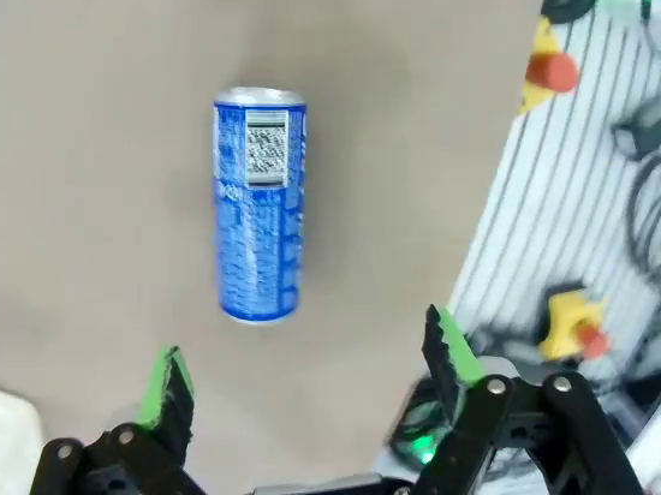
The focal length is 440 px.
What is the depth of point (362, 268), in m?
0.304
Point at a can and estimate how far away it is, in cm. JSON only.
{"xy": [258, 133], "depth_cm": 21.9}
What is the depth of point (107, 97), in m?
0.258
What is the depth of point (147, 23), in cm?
24.3
